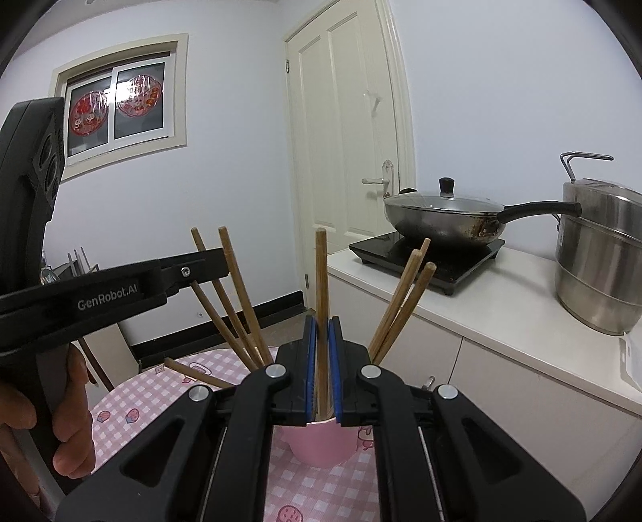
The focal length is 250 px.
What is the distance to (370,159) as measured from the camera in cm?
101.2

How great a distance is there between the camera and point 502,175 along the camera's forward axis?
0.566m

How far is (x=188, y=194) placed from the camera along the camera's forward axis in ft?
4.304

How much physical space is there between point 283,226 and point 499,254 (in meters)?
1.393

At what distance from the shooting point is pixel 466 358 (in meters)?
0.320

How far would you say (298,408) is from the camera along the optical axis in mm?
65

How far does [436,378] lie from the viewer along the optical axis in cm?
37.8

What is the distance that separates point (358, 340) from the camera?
55.7 centimetres

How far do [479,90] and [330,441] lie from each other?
35.99 inches

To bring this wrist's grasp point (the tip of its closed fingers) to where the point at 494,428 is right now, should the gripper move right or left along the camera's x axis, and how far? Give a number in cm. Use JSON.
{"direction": "right", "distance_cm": 4.8}

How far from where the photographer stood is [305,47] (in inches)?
43.18

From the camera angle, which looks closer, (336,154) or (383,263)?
(383,263)

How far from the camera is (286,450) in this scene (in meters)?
0.226

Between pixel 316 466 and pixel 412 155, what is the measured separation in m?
0.944

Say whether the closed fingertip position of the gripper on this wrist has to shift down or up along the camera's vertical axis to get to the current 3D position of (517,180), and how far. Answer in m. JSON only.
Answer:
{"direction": "up", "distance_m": 0.275}

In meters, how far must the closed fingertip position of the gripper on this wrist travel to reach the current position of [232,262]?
0.070

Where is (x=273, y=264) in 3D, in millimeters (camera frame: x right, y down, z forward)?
(-327, 16, 1748)

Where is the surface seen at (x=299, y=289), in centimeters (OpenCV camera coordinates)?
(-15.8, 21.6, 191.5)

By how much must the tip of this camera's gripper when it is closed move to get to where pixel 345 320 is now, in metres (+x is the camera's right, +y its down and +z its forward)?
(0.061, 0.104, 0.453)

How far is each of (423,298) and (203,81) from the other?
5.510ft

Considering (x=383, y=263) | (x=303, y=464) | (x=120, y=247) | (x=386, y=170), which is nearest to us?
(x=303, y=464)

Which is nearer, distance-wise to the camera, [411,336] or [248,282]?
[411,336]

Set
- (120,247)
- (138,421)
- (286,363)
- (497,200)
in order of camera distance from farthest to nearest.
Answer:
(120,247) > (497,200) > (138,421) > (286,363)

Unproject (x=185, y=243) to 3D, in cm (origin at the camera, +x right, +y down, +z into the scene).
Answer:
(-83.2, -11.0, 137.4)

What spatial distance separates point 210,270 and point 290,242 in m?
1.645

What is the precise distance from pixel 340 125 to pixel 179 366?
124.3cm
